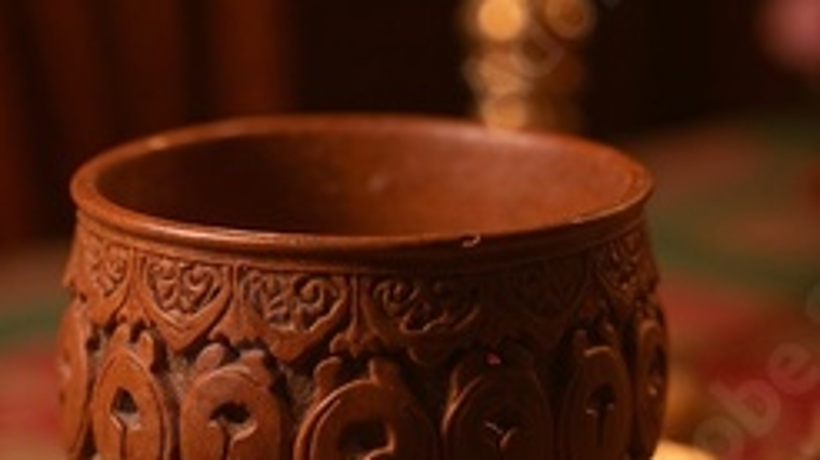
<question>From where this photo was taken, how far away is the carved wooden goblet at pixel [361, 425]?</question>
<answer>~703 mm</answer>
<question>From where this photo was taken, how far away is the goblet rim at pixel [365, 238]?</question>
<answer>~705 mm</answer>
<question>From where this photo was taken, how far away is point [448, 301]?</question>
<answer>~701 mm</answer>
<question>From where this photo was taken, how far away is point [541, 191]?</question>
<answer>~788 mm</answer>
<question>From where this photo was taken, how far away is point [578, 435]?</question>
<answer>~718 mm</answer>
<question>From where this photo was taken, how far away is point [238, 378]?</question>
<answer>~705 mm</answer>
<question>Could you tell me how far apart point [578, 435] and the goblet rim at pixel [365, 238] really are?</question>
<answer>~60 mm</answer>
